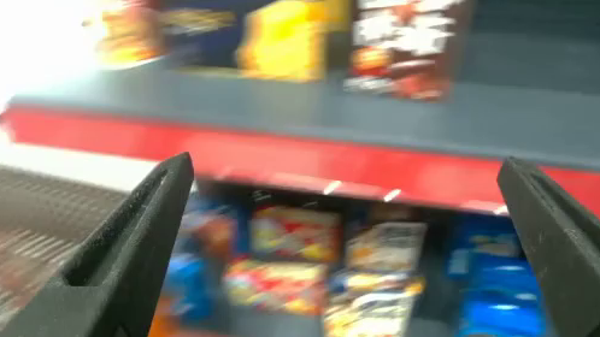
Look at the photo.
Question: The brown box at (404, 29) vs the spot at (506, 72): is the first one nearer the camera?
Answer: yes

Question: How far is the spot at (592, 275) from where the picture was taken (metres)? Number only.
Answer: 0.080

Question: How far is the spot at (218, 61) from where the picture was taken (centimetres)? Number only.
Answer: 40.7

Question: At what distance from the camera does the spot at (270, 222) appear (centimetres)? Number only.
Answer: 64.1

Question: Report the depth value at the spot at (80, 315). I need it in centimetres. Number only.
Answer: 7.3

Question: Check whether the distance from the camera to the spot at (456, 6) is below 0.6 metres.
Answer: yes

